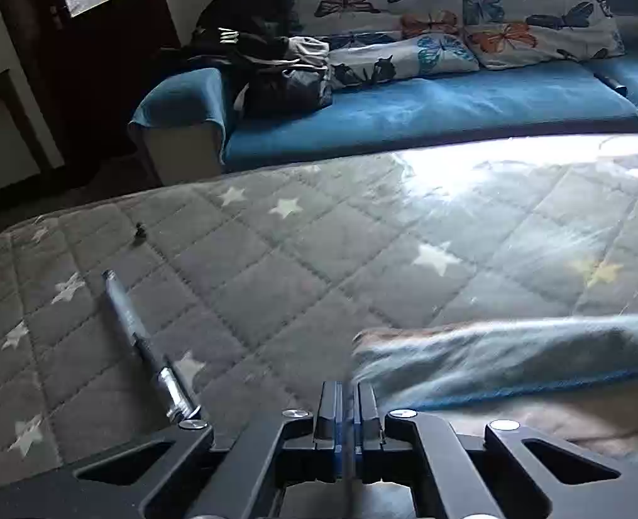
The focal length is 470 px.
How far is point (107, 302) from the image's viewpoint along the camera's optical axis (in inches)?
11.07

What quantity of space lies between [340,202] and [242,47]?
3.826 ft

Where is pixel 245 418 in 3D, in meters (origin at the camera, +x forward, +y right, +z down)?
(0.193, -0.032, 0.068)

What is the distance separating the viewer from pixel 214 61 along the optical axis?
1.255m

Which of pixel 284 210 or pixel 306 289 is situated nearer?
pixel 306 289

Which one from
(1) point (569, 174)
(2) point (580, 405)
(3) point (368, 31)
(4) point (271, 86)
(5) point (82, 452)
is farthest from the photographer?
(3) point (368, 31)

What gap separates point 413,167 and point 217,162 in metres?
0.945

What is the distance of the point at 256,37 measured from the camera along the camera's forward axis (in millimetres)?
1282

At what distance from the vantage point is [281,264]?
26.8 cm

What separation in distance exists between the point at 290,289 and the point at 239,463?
0.174 m

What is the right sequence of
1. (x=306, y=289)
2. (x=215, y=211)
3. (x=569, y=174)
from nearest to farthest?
(x=306, y=289) → (x=569, y=174) → (x=215, y=211)

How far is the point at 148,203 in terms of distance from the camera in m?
0.372

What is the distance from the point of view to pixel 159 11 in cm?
173.5

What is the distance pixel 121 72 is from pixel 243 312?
2250 millimetres

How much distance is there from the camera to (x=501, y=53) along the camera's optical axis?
1.352m

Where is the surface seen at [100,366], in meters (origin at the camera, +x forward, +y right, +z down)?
(0.238, -0.124, 0.059)

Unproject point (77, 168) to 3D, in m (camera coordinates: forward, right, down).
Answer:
(2.252, -1.310, -0.500)

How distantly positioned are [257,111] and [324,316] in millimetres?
1156

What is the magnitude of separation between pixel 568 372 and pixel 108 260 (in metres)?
0.301

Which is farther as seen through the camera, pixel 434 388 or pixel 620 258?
pixel 620 258

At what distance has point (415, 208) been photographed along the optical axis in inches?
11.10

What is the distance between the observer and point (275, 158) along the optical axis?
1135 mm

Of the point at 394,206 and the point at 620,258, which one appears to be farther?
the point at 394,206
